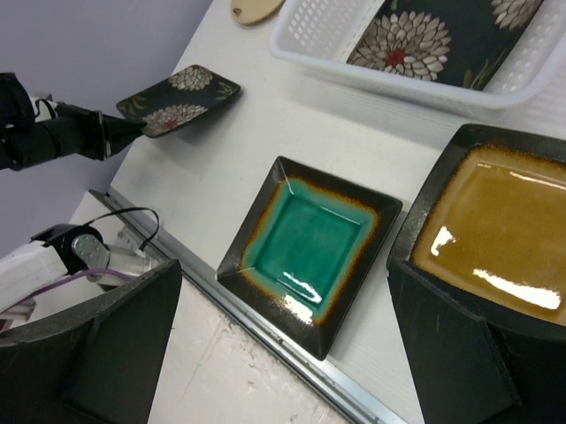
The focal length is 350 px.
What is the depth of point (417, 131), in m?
0.44
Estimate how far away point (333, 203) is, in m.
0.46
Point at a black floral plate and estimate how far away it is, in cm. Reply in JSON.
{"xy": [193, 92], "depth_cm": 68.0}
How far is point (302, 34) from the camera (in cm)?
50.5
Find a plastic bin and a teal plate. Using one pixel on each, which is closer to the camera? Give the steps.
Plastic bin: at (317, 33), depth ≈ 52.0 cm
Teal plate: at (297, 261), depth ≈ 46.5 cm
Comparison: 46.5 < 52.0
Answer: teal plate
